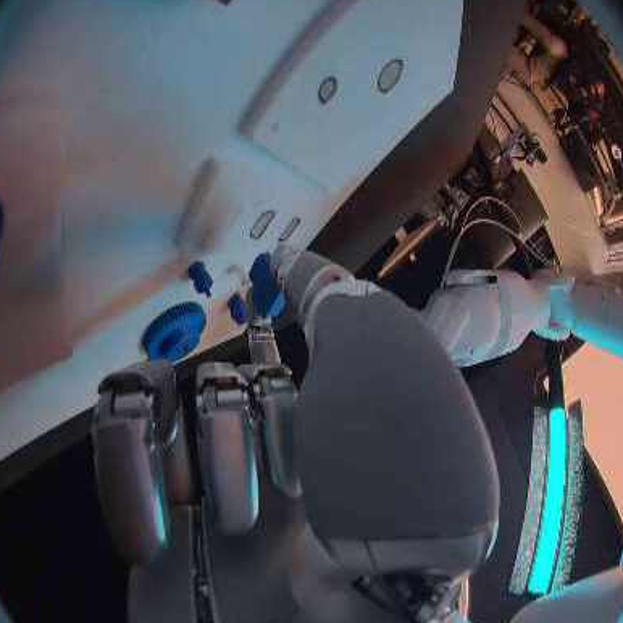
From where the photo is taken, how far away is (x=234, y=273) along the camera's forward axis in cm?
19.5

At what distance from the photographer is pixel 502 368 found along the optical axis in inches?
79.78

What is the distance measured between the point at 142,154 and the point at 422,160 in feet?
1.106

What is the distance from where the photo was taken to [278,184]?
138 mm

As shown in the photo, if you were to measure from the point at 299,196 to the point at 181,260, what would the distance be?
0.313ft

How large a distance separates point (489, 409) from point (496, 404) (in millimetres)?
97

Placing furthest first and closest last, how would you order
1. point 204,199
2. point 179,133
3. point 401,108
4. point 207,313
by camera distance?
point 207,313 > point 401,108 > point 204,199 > point 179,133

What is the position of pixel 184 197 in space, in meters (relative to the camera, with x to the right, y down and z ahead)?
(-0.065, -0.049, 0.097)

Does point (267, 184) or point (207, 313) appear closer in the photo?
point (267, 184)

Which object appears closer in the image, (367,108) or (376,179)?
(367,108)

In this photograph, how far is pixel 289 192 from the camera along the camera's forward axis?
0.153 m

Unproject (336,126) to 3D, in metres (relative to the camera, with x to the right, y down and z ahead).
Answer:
(0.016, -0.097, 0.124)

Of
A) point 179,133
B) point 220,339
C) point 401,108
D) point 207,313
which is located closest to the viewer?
point 179,133

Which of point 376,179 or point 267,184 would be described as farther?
point 376,179

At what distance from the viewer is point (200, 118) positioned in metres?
0.073

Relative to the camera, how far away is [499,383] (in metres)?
1.951

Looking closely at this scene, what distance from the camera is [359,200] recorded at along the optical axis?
0.260 meters

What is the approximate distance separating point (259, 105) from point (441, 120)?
0.247 meters

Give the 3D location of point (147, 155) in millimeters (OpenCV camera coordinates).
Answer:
(-66, -53, 67)

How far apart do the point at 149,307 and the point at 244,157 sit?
0.356 ft

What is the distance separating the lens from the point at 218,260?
6.35 inches

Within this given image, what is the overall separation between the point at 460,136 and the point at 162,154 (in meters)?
0.424

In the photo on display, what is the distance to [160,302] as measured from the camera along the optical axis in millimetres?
143
